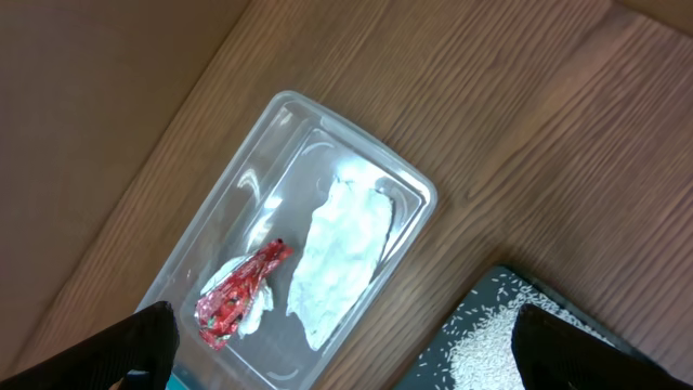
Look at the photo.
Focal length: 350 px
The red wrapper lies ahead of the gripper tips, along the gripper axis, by 24 cm.
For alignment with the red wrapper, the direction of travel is left.
